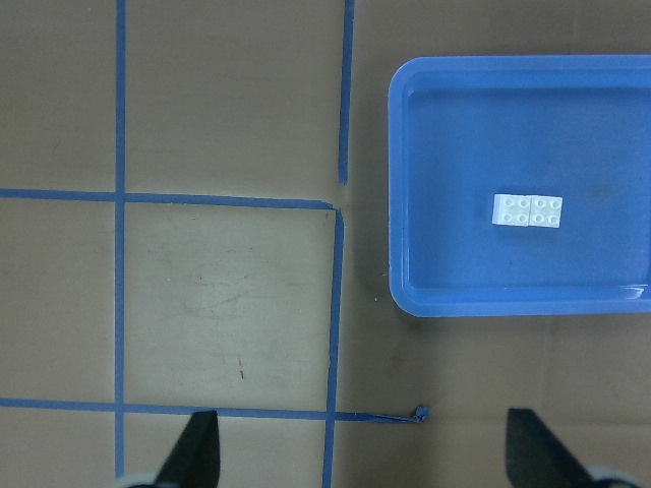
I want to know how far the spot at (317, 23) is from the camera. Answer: 50.0 cm
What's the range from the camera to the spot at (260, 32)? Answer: 50.1 cm
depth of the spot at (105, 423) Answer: 54.0 cm
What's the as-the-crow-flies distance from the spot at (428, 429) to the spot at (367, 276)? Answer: 19.2 cm
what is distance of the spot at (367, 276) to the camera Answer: 52.6 cm
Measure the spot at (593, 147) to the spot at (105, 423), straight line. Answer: 62.7 cm
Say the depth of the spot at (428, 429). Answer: 54.2 cm
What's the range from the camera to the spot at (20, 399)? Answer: 53.7 cm
